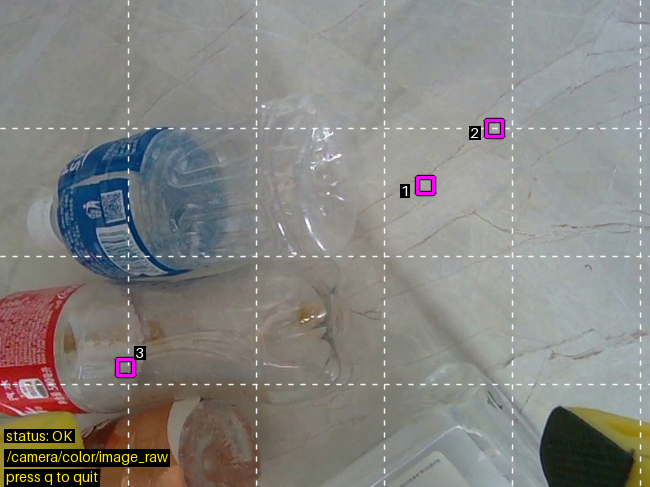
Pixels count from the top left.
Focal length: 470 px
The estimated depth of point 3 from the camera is 19.7 centimetres.
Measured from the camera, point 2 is 20.9 centimetres away.
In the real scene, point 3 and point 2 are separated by 19.3 centimetres, point to point.
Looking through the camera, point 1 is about 21.6 centimetres away.
